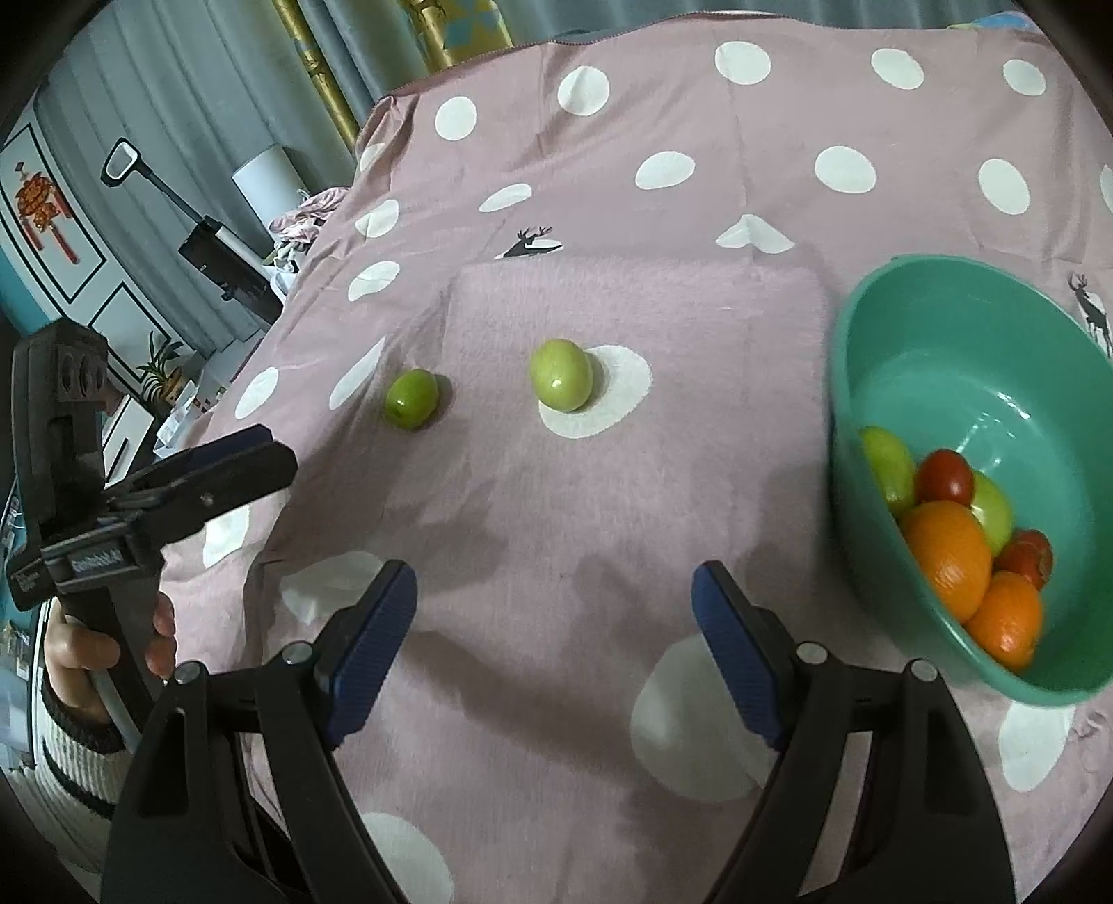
**Jaw opening for the larger loose fruit @ <562, 374>? Answer in a sentence.**
The larger loose fruit @ <562, 374> is approximately 3.8 centimetres in width.

**How much distance separates the camera from the smaller loose fruit @ <412, 398>? Answer in a sentence.**
The distance between the camera and the smaller loose fruit @ <412, 398> comes out to 26.2 centimetres.

**How far does the camera sit from the larger loose fruit @ <562, 374>? Answer in a sentence.**
The depth at the larger loose fruit @ <562, 374> is 22.5 centimetres.

**how far between the larger loose fruit @ <562, 374> and the tablecloth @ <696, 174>
Answer in a sentence.**
The estimated distance from the tablecloth to the larger loose fruit @ <562, 374> is 31.3 centimetres.

**Which is nearer in depth, the tablecloth or the bowl? Answer in a sentence.**
Comparing how far the tablecloth and the bowl are from the camera, the nearer is the bowl.

**How far apart, point to point, are the smaller loose fruit @ <412, 398> and the bowl @ <905, 293>? Answer in a sentence.**
Measured in 3D, the distance from the smaller loose fruit @ <412, 398> to the bowl is 29.0 centimetres.

